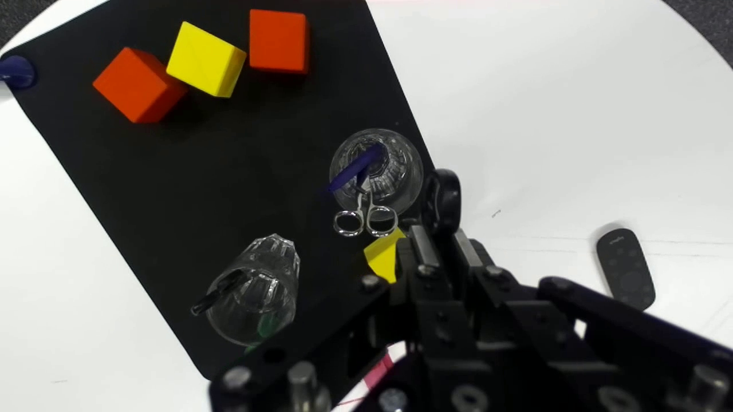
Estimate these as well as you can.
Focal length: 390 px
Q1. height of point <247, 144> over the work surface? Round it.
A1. 0 cm

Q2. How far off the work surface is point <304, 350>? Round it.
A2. 36 cm

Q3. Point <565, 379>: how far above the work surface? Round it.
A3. 38 cm

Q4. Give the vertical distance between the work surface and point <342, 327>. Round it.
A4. 35 cm

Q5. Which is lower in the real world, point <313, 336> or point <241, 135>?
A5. point <241, 135>

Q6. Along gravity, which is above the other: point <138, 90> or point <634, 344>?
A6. point <634, 344>

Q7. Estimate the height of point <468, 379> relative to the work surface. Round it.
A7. 38 cm

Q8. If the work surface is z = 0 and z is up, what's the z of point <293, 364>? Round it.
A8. 36 cm

